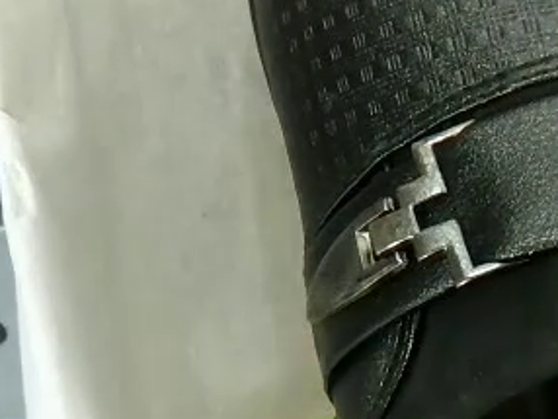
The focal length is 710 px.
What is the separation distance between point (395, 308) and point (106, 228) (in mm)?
82

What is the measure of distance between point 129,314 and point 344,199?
8.1 cm

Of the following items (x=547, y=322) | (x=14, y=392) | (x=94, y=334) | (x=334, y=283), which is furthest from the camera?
(x=14, y=392)

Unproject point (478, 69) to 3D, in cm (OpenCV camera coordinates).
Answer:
(3.0, -2.1, 10.3)

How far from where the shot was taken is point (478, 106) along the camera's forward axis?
0.102m

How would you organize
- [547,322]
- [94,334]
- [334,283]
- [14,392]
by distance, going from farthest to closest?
1. [14,392]
2. [94,334]
3. [334,283]
4. [547,322]

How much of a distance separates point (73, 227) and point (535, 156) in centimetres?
9.3

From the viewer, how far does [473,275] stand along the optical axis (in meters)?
0.097

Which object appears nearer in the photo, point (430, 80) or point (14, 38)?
point (430, 80)

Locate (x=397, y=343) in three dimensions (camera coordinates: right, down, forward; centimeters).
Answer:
(1.8, 2.0, 10.5)

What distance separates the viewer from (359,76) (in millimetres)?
115

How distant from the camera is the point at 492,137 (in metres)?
0.100

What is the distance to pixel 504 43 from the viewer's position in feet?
0.333

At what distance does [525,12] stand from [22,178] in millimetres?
92

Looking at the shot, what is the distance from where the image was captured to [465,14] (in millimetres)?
105

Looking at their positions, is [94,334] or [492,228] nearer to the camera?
[492,228]

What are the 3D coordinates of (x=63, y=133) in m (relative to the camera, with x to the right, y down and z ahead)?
(-0.045, -0.016, 0.143)

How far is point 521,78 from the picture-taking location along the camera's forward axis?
10.0 cm

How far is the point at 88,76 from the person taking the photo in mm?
154

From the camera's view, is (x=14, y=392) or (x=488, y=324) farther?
(x=14, y=392)

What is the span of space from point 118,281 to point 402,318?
8.6cm

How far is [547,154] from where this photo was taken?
96 millimetres

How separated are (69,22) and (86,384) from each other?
0.080 meters
